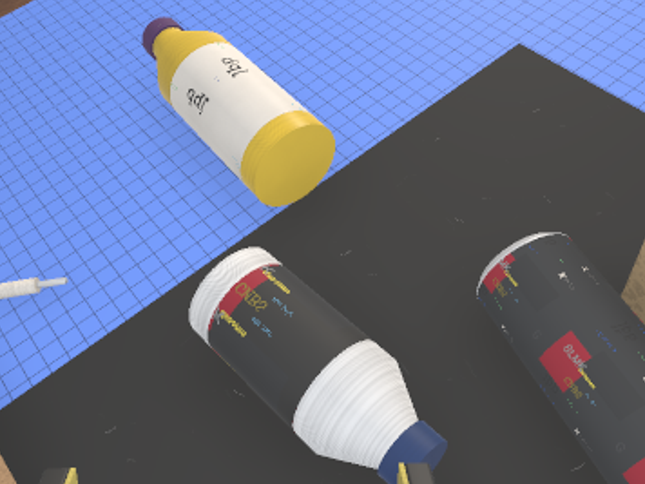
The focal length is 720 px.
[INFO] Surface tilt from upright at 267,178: 0 deg
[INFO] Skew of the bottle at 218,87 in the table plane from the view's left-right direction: 53 deg
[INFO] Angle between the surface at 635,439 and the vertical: 51 deg
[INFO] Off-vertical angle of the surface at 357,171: 90 deg
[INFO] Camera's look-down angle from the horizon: 54 deg
